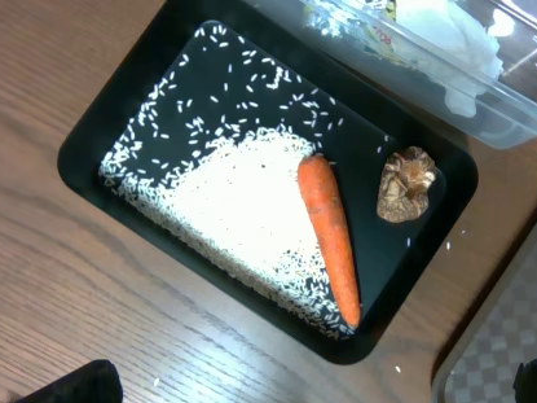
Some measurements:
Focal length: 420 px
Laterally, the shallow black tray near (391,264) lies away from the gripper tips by 6 cm to the right.
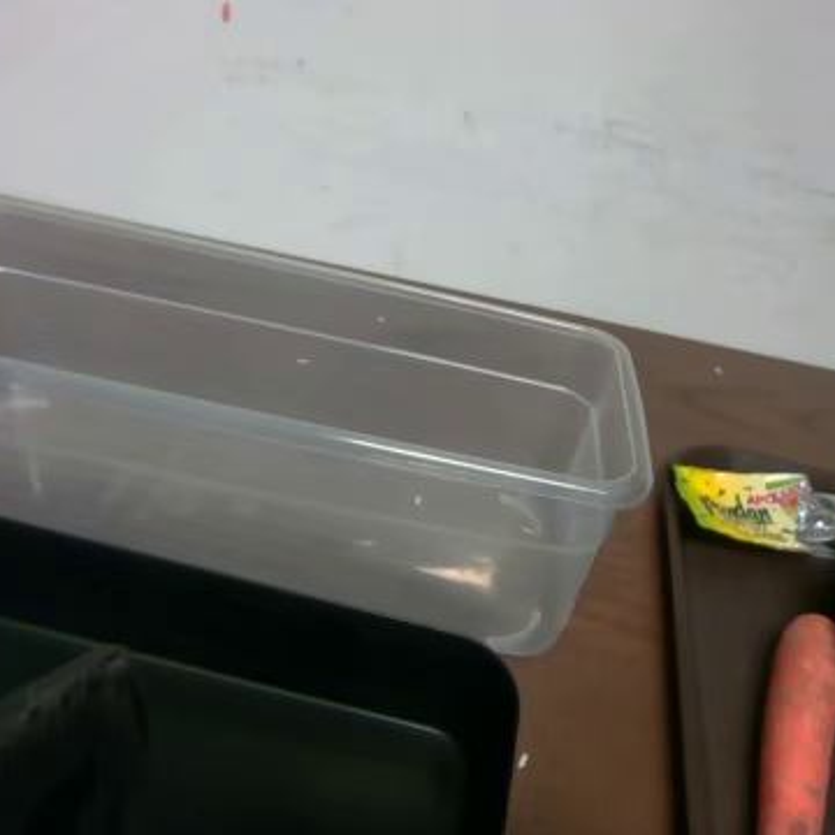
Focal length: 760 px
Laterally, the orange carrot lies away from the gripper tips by 12 cm to the right.
